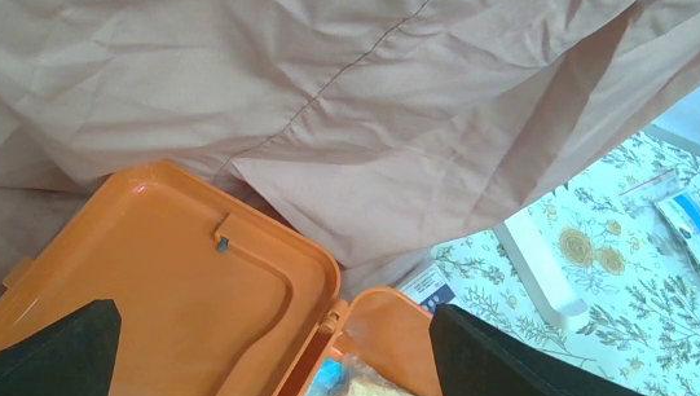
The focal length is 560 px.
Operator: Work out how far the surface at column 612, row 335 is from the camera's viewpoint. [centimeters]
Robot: From the lens, the surface at column 612, row 335 is about 53.1 cm away.
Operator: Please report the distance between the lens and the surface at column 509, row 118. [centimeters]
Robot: The camera sees the surface at column 509, row 118 at a depth of 33.3 cm.
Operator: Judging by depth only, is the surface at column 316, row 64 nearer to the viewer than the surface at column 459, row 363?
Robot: no
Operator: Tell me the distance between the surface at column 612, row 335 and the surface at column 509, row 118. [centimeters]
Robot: The distance separating the surface at column 612, row 335 and the surface at column 509, row 118 is roughly 30.3 cm.
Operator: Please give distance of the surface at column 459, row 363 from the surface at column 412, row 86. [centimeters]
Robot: In the real scene, the surface at column 459, row 363 and the surface at column 412, row 86 are separated by 16.4 cm, point to point.
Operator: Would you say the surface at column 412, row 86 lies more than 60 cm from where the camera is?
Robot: no
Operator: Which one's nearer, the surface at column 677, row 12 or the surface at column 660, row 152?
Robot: Looking at the surface at column 677, row 12 and the surface at column 660, row 152, what sits nearer the lens is the surface at column 677, row 12.
